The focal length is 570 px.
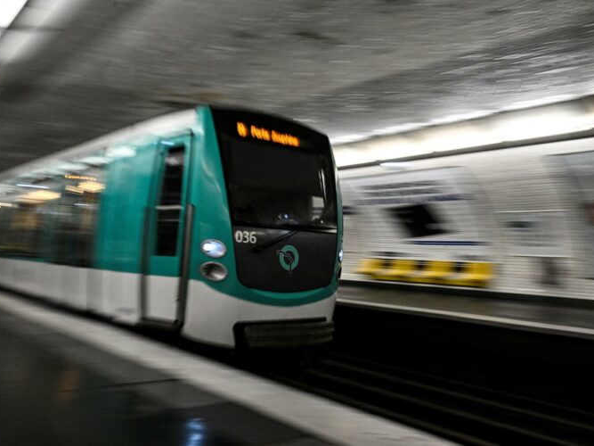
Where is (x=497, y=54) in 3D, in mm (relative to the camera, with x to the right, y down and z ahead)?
(2448, -2050, 6952)

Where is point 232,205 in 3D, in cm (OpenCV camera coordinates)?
(-64, -17, 573)

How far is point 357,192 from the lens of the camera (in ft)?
49.9

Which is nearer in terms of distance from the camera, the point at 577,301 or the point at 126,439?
the point at 126,439

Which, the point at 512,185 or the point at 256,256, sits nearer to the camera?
the point at 256,256

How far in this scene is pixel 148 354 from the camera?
538 centimetres

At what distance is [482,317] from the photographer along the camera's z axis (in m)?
8.64

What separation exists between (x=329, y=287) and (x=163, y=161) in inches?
91.2

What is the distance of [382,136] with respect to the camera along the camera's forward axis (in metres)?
11.8

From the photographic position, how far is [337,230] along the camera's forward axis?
6.64 m

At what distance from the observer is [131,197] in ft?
21.8

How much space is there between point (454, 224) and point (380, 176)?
2.13m

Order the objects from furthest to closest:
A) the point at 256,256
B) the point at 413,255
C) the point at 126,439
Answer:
the point at 413,255 → the point at 256,256 → the point at 126,439

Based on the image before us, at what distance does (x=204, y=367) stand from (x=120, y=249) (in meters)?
2.30

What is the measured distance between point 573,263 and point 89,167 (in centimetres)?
894

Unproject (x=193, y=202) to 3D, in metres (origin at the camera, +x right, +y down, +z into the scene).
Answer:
(-1.03, -0.21, 5.70)

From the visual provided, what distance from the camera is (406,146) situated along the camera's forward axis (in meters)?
11.8

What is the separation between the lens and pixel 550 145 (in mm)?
10072

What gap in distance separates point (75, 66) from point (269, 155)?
4.32 metres

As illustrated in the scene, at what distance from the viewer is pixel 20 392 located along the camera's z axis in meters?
4.04

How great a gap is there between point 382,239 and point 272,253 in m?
9.85

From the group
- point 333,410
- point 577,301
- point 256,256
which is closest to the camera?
point 333,410
